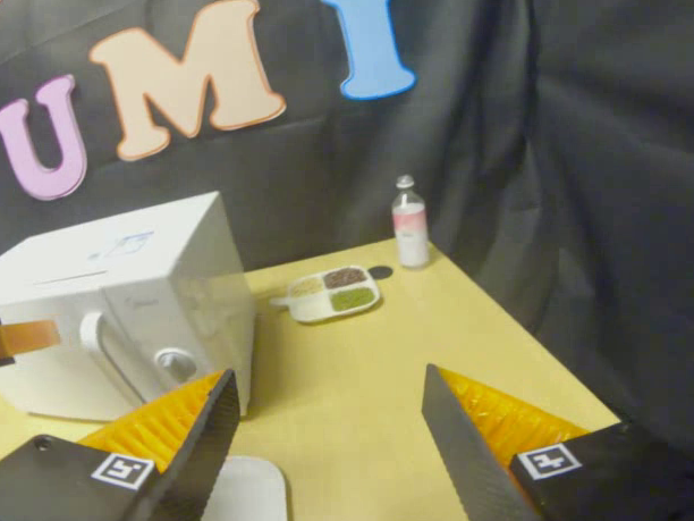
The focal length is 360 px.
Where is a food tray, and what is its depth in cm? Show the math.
Pixel: (333, 293)
Edge pixels: (285, 306), (377, 283)
Size in the image = sqrt((377 - 285)^2 + (306 - 283)^2) = 95 px
True size: about 17.0 cm
Distance = focal length * true size / size in the image = 360 * 17.0 / 95 = 64.4 cm
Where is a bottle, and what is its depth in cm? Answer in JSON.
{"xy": [408, 223], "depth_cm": 62.0}
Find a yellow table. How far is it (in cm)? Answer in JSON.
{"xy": [380, 409], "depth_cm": 37.4}
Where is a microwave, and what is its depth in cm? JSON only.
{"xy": [108, 307], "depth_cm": 30.1}
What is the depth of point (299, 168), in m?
0.72
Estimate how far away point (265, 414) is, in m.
0.40
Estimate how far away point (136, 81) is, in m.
0.60
